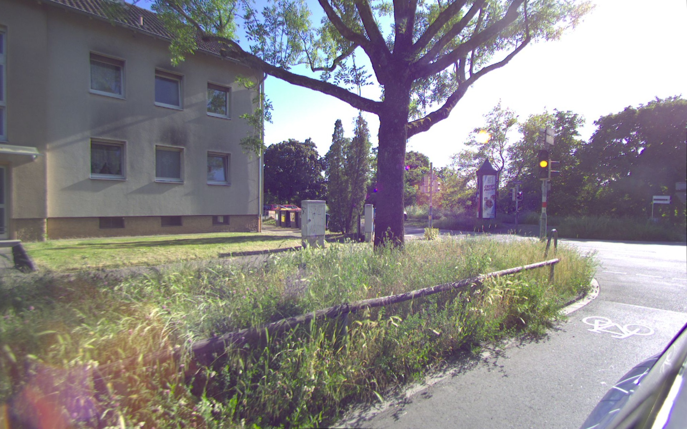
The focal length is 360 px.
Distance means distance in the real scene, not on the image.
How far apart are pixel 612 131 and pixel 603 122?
7627 mm

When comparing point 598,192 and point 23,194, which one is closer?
point 23,194

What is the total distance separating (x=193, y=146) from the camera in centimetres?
1425

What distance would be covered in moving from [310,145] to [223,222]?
4480 centimetres

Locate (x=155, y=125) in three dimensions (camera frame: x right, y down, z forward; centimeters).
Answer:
(-683, -305, 1324)

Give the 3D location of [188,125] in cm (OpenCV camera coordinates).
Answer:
(-596, -324, 1412)

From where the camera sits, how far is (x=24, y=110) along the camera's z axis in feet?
34.6

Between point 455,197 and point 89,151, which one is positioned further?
point 455,197

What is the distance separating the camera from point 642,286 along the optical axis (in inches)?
278

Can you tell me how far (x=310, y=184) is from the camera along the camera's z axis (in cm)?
5748

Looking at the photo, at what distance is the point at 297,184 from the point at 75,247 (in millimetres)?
46321

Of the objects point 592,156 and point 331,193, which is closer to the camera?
point 331,193

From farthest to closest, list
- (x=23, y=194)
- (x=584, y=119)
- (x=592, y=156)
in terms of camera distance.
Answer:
(x=584, y=119) → (x=592, y=156) → (x=23, y=194)

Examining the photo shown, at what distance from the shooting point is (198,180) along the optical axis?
14.4 m

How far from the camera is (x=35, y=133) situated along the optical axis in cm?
1071

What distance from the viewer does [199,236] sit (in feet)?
41.3

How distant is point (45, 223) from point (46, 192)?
92 centimetres

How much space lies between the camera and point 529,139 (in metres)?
35.1

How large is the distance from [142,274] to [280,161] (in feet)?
158

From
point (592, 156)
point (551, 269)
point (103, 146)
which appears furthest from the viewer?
point (592, 156)

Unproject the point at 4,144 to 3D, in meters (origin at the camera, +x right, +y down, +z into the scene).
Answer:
(-9.56, -1.80, 10.15)

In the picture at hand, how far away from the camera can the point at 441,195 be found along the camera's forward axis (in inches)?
1801

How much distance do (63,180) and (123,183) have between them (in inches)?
66.9
